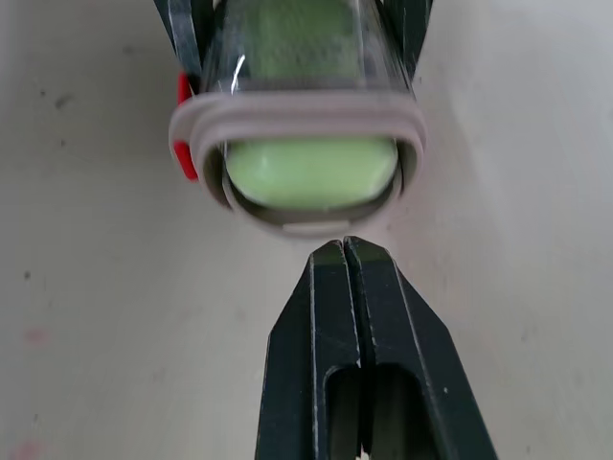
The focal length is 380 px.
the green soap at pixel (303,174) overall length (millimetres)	42
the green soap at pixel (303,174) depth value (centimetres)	9
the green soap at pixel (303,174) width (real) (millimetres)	17
